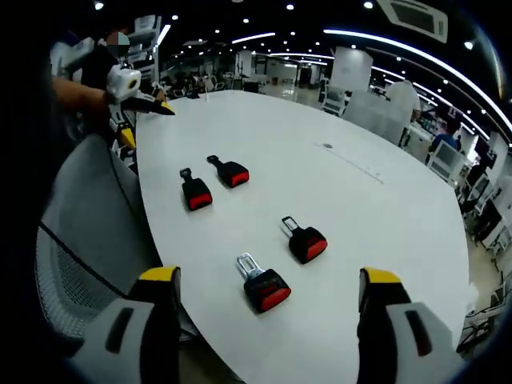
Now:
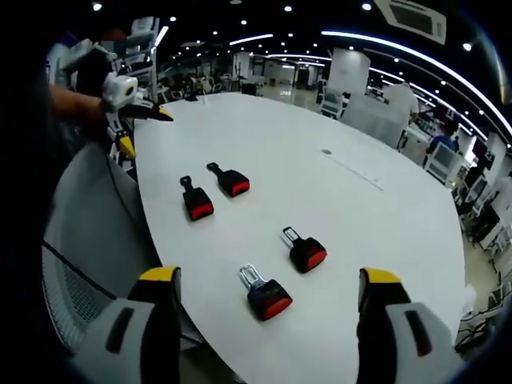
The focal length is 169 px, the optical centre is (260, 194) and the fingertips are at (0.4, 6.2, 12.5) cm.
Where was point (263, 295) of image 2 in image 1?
[261, 285]
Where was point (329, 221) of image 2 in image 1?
[329, 211]
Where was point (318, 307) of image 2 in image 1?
[317, 299]
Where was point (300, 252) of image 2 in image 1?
[299, 242]
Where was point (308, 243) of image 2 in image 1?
[308, 233]
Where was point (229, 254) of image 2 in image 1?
[226, 244]
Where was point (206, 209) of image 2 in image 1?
[204, 199]
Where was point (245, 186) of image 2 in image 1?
[244, 176]
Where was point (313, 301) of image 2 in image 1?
[312, 292]
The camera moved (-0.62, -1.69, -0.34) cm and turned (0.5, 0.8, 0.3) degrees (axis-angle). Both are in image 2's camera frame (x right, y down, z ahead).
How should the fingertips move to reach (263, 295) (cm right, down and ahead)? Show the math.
Match in image 1: (261, 285)
Lens distortion: too large to triangulate
Depth ≈ 19.6 cm
Right of the camera ≈ 0.4 cm
Down from the camera ≈ 13.4 cm
Offset = (right, down, depth) - fingertips = (0.4, 13.4, 19.6) - (0.4, 6.2, 12.5) = (0.0, 7.2, 7.1) cm
Between the fingers? no
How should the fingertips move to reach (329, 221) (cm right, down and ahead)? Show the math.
Match in image 1: (329, 211)
Lens distortion: small
With the camera's turn undone = (329, 211) rotated by (-0.5, -0.8, -0.3) degrees = (326, 212)
Parallax in y = 212 - 221 = -9 px, too small to triangulate
Depth ≈ 34.0 cm
Right of the camera ≈ 14.7 cm
Down from the camera ≈ 5.7 cm
Offset = (right, down, depth) - fingertips = (14.7, 5.7, 34.0) - (0.4, 6.2, 12.5) = (14.3, -0.5, 21.5) cm
Between the fingers? no
